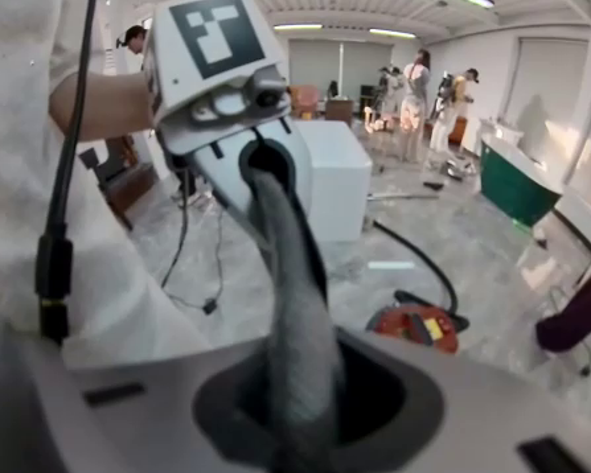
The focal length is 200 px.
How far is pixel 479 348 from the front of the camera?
2.313ft

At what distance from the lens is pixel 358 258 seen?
4.225 feet

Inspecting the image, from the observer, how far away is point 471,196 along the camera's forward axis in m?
1.768

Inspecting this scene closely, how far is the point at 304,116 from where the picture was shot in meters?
4.926

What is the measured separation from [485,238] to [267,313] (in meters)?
1.844

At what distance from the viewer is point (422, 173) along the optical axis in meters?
2.222

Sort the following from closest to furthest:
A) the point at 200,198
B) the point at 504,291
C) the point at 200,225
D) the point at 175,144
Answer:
the point at 175,144 < the point at 504,291 < the point at 200,225 < the point at 200,198

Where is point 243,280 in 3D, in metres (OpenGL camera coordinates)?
(-0.324, -0.275, -1.227)

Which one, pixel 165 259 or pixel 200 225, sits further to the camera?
pixel 200 225

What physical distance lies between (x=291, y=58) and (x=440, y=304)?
7654 millimetres

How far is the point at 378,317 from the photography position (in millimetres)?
603

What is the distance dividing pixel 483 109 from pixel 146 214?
589.0 cm

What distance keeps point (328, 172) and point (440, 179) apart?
198.2cm

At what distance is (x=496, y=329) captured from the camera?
29.11 inches

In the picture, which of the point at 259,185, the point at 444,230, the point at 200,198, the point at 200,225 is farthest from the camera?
the point at 200,198

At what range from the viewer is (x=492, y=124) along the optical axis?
218.5cm

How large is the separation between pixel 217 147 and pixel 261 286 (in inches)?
44.57

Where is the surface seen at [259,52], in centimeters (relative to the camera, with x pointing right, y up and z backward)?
(-2.9, 12.9, -11.0)

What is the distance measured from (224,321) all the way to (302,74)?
24.464ft

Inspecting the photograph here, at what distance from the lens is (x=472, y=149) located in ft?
9.091

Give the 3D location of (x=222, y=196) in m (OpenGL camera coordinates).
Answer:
(-0.052, 0.028, -0.137)

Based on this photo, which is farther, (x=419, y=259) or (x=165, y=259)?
(x=165, y=259)

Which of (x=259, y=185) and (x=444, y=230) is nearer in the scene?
(x=259, y=185)
